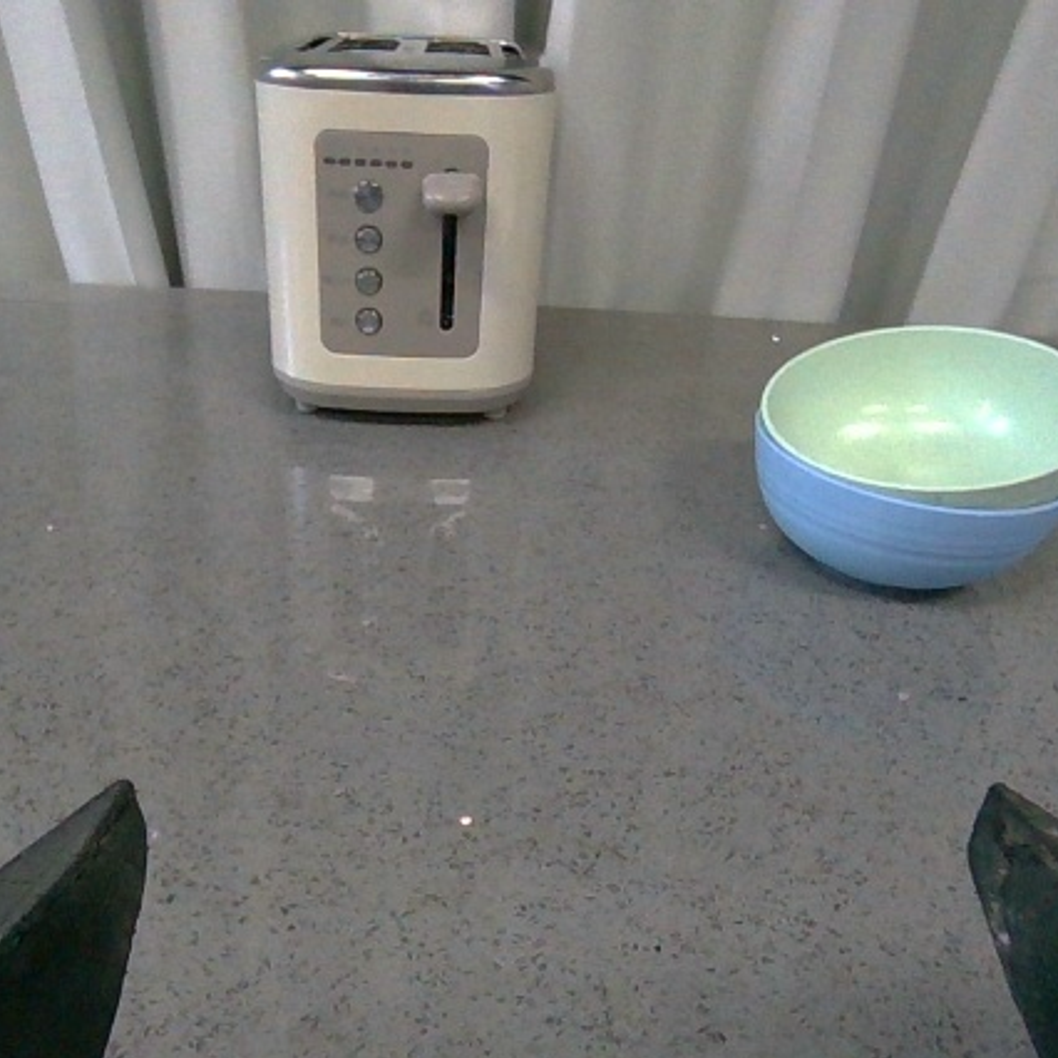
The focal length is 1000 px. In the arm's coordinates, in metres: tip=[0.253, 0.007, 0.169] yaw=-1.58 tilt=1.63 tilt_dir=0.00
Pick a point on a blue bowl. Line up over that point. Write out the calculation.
Blue bowl: at (885, 540)
Going straight down, the gripper lands: below the image
Gap right in the image ≈ 0.159 m
Gap up in the image ≈ 0.274 m
Image right, in the arm's axes = (cos(yaw), sin(yaw)) = (cos(-1.58), sin(-1.58)) = (-0.009, -1.000)
Image up, in the arm's axes = (-sin(yaw), cos(yaw)) = (1.000, -0.009)
Move = gap right * image right + gap up * image up = 0.159 * (-0.009, -1.000) + 0.274 * (1.000, -0.009) = (0.273, -0.161) m
Goal = tip + move = (0.253, 0.007) + (0.273, -0.161) = (0.526, -0.154) m
Distance to move = sqrt(0.273^2 + (-0.161)^2) = 0.317 m
Lined up before moving (within 0.02 m)? 0.317 >= 0.02, so no
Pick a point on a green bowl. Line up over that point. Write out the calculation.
Green bowl: at (940, 415)
Going straight down, the gripper lands: below the image
Gap right in the image ≈ 0.219 m
Gap up in the image ≈ 0.372 m
Image right, in the arm's axes = (cos(yaw), sin(yaw)) = (cos(-1.58), sin(-1.58)) = (-0.009, -1.000)
Image up, in the arm's axes = (-sin(yaw), cos(yaw)) = (1.000, -0.009)
Move = gap right * image right + gap up * image up = 0.219 * (-0.009, -1.000) + 0.372 * (1.000, -0.009) = (0.370, -0.222) m
Goal = tip + move = (0.253, 0.007) + (0.370, -0.222) = (0.623, -0.215) m
Distance to move = sqrt(0.370^2 + (-0.222)^2) = 0.431 m
Lined up before moving (within 0.02 m)? 0.431 >= 0.02, so no
